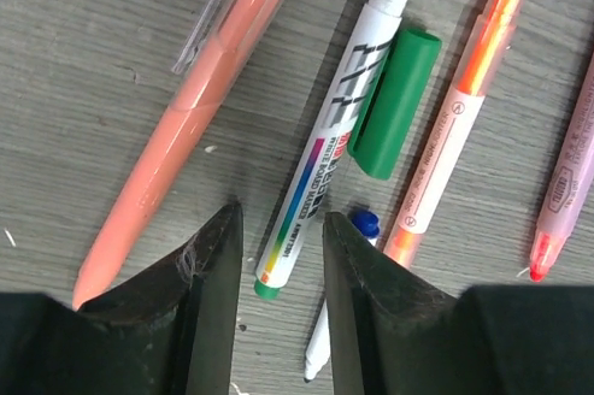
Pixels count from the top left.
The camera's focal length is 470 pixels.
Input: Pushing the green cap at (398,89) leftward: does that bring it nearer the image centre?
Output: yes
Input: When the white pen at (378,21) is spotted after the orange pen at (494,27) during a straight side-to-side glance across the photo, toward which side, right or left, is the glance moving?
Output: left
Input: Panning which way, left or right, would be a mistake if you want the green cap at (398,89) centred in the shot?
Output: left
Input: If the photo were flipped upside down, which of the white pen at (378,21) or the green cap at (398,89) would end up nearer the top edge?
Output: the green cap
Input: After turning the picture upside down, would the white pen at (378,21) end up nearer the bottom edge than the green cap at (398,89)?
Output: yes
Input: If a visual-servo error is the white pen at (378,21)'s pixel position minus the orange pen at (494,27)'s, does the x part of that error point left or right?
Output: left
